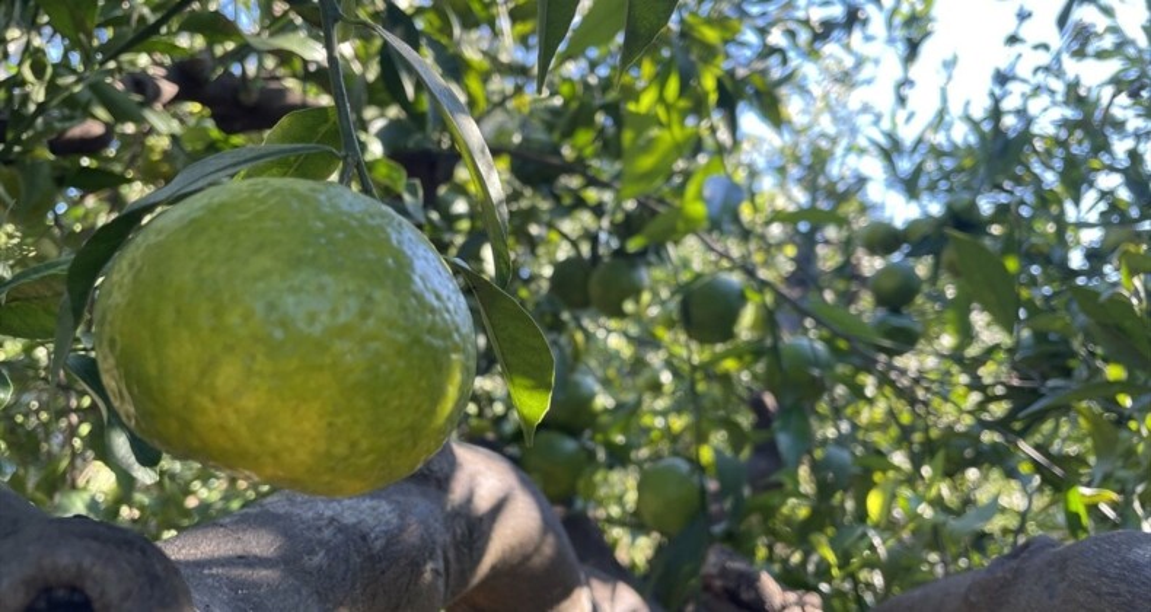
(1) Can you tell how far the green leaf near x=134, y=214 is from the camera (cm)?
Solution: 29.3 cm
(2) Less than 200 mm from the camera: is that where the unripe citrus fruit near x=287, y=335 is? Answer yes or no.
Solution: no
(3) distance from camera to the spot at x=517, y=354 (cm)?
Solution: 34.4 cm
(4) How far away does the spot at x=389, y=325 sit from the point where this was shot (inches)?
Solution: 11.8 in
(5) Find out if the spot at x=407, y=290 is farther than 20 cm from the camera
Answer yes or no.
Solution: yes
